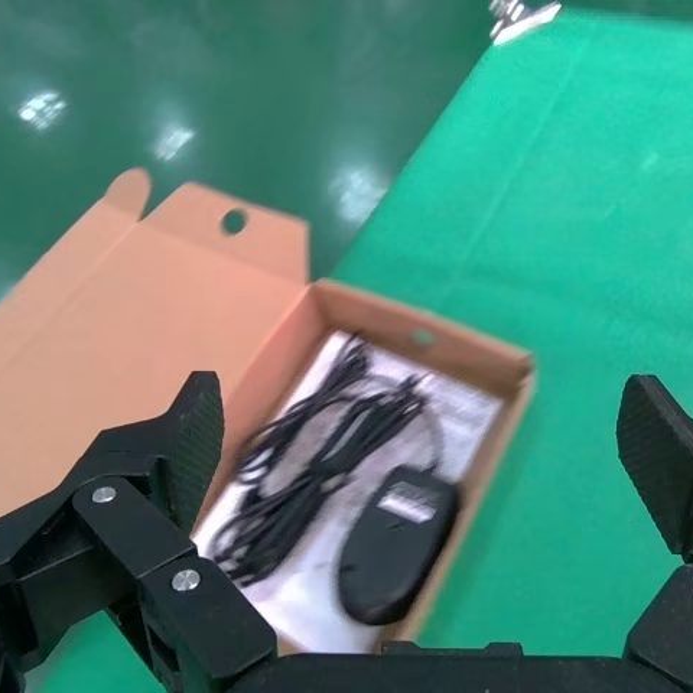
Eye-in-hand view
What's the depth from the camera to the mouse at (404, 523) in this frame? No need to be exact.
38cm.
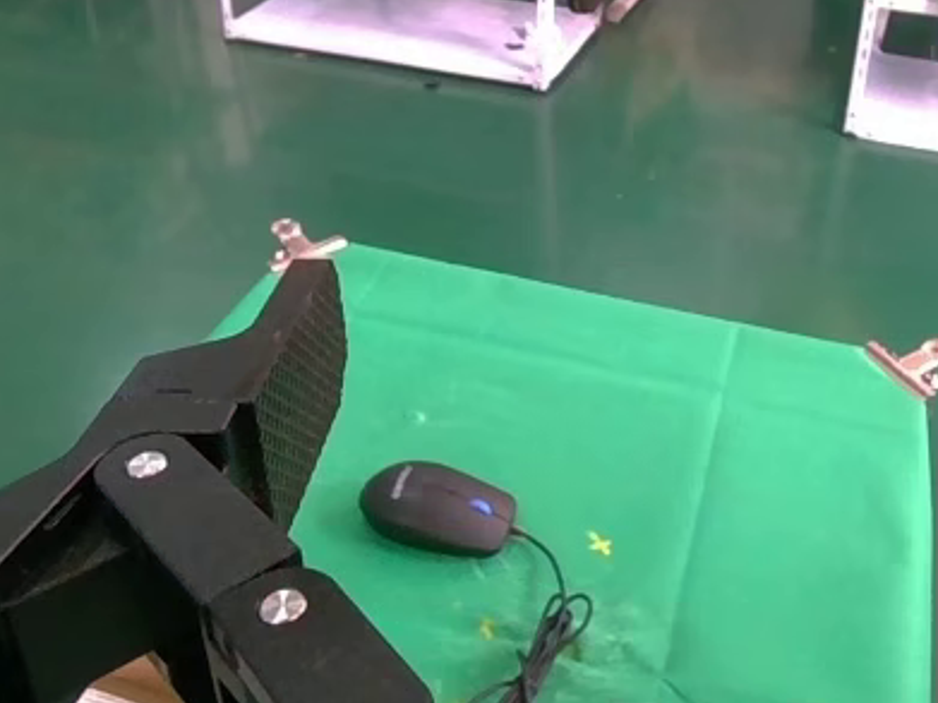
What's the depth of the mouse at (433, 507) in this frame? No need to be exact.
68cm.
